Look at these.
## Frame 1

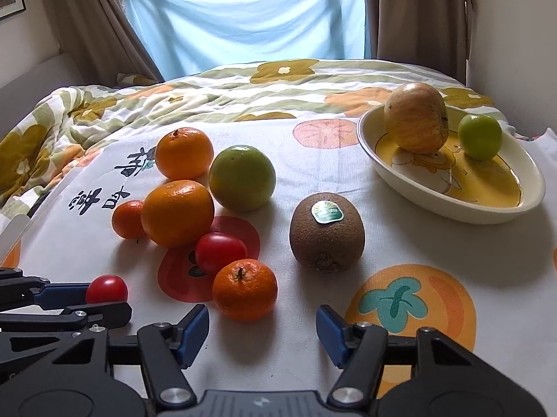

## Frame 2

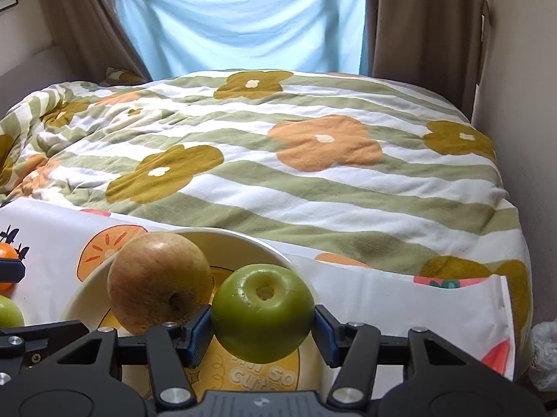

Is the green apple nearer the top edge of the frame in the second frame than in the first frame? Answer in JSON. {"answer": "no"}
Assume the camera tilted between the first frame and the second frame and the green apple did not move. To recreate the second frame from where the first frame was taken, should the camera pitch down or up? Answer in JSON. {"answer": "up"}
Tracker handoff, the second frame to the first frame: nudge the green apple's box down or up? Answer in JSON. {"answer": "up"}
